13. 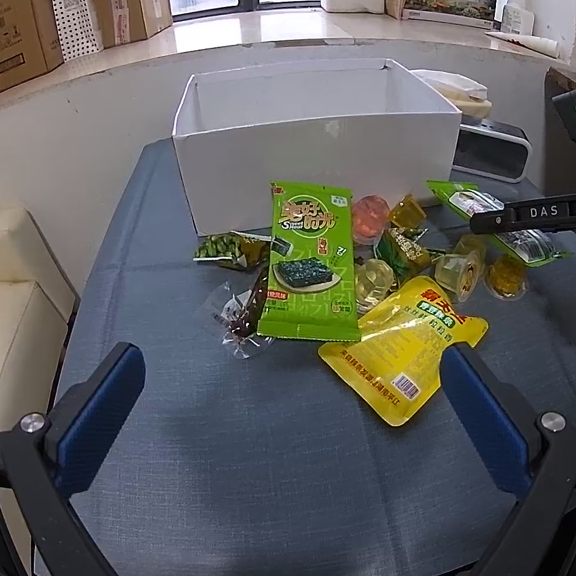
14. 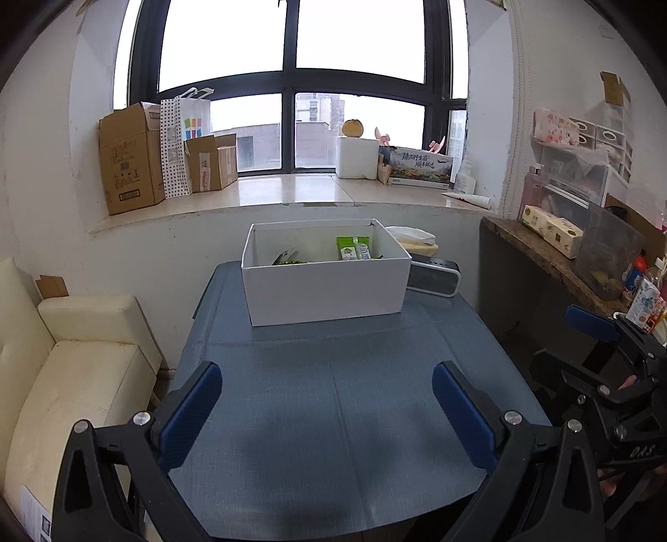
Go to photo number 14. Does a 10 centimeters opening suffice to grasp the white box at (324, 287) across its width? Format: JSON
{"answer": false}
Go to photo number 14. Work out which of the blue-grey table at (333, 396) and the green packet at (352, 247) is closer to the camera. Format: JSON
{"answer": "blue-grey table"}
